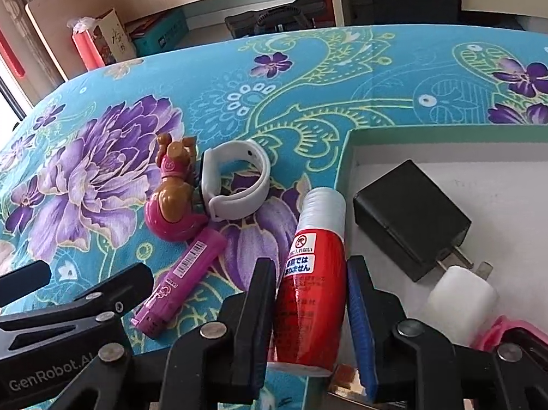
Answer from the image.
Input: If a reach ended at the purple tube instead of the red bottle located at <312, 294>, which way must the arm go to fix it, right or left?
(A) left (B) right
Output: B
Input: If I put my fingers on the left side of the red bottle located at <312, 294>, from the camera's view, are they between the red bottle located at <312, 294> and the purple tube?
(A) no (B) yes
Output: B
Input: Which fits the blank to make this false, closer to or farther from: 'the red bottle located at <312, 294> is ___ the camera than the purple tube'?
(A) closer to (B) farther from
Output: B
